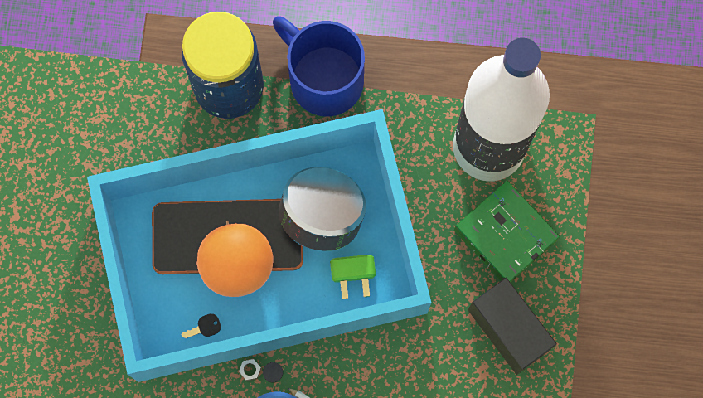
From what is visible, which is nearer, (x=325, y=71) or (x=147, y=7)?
(x=325, y=71)

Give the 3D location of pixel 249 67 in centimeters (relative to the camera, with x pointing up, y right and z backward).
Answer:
(12.8, -10.0, -142.7)

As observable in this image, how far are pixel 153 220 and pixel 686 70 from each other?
58.1 centimetres

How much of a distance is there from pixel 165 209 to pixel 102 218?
0.283 feet

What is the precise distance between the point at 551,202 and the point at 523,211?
0.04 m

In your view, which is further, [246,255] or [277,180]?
[277,180]

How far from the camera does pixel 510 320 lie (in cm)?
143.6

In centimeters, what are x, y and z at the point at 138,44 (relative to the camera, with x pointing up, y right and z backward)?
(23.4, -32.2, -221.6)

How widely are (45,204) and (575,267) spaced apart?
551 mm

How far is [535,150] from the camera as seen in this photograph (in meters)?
1.53

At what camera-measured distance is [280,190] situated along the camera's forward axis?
151.9 centimetres

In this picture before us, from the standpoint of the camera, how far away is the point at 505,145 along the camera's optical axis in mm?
1383

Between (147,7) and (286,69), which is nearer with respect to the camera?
(286,69)

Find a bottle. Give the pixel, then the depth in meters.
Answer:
(501, 112), 1.320 meters

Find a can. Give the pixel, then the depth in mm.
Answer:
(322, 208), 1459 mm

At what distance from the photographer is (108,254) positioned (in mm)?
1430

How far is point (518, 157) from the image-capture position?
145.6 cm

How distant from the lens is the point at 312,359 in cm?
148.3

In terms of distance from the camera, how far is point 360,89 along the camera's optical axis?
4.977 ft
